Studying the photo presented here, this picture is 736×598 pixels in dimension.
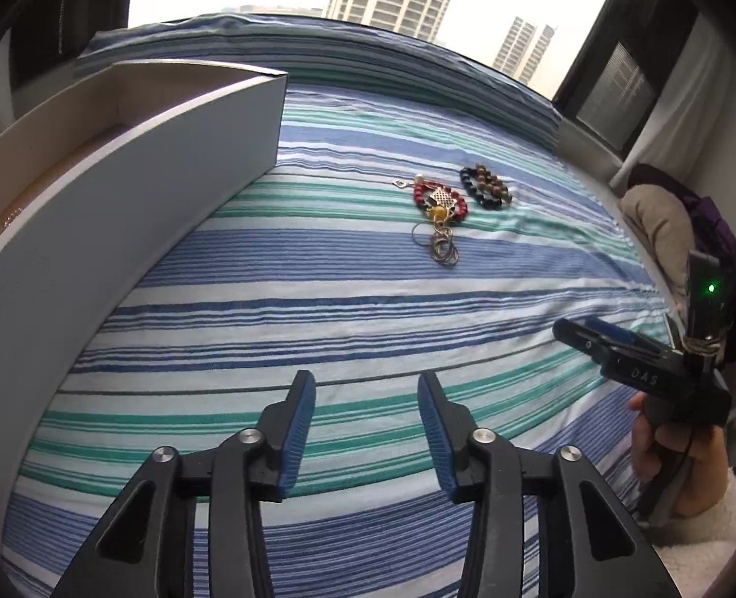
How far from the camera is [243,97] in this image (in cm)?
16.3

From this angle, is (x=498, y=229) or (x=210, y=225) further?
(x=498, y=229)

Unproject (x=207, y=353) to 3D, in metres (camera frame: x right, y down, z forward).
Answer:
(-0.092, 0.031, 0.153)

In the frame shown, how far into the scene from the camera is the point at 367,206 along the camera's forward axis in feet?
0.868

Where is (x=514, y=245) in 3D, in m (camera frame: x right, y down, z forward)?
(0.163, -0.060, 0.303)

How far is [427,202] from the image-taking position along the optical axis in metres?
0.290

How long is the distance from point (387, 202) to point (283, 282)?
138 mm

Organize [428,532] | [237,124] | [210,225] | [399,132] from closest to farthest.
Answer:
[428,532]
[237,124]
[210,225]
[399,132]

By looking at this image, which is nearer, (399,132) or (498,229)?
(498,229)

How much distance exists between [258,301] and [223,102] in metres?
0.137

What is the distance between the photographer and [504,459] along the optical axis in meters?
0.064

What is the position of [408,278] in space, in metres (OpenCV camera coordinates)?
(0.031, -0.016, 0.227)

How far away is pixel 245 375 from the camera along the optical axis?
154 millimetres

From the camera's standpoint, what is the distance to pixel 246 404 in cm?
14.5

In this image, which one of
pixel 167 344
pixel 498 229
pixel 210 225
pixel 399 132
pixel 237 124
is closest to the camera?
pixel 167 344

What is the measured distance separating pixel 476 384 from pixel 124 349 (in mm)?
229

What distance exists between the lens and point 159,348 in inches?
5.70

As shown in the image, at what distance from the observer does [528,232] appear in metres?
0.329

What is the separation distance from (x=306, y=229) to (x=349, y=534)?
210 mm

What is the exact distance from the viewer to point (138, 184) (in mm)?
123

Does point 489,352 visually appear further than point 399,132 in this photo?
No

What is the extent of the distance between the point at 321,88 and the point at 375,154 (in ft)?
0.807

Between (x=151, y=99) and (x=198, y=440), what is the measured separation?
36.0 centimetres
